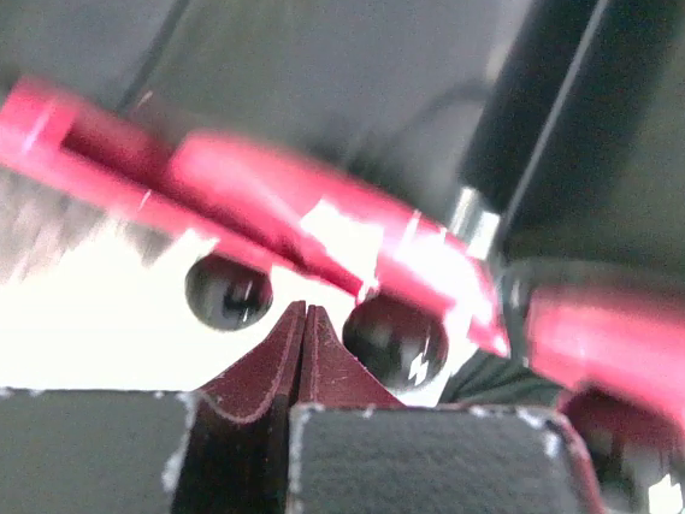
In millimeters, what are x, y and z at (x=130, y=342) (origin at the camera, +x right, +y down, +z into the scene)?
(-79, 32, 172)

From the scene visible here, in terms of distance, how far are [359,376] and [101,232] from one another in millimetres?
102

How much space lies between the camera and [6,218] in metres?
0.120

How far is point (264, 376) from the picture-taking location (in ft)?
0.286

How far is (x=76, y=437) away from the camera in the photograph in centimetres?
3.1

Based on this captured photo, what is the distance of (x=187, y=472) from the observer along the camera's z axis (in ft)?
0.114

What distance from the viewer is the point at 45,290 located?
13.6 centimetres

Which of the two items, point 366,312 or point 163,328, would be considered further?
point 163,328

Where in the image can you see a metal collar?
(472, 212)

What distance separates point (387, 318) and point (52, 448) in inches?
3.98

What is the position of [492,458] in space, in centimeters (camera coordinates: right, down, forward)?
(1.0, 1.3, 3.1)

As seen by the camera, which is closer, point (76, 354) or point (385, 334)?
point (385, 334)

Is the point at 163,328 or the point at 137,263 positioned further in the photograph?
the point at 163,328

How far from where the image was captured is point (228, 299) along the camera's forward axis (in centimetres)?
14.8

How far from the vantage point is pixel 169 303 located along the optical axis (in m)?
0.183

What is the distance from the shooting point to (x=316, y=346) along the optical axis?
10.5 centimetres

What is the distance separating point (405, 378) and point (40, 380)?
0.115m

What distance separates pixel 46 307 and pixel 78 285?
0.037ft
